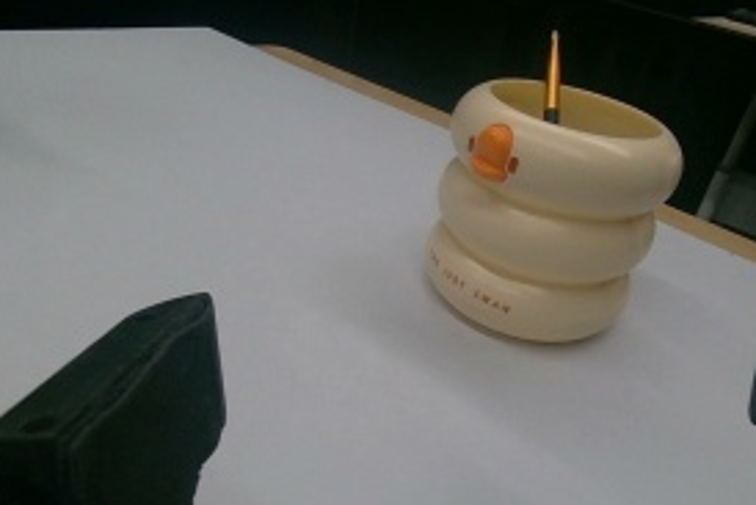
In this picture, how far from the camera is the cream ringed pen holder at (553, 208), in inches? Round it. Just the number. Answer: 9
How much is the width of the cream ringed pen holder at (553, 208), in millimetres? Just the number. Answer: 96
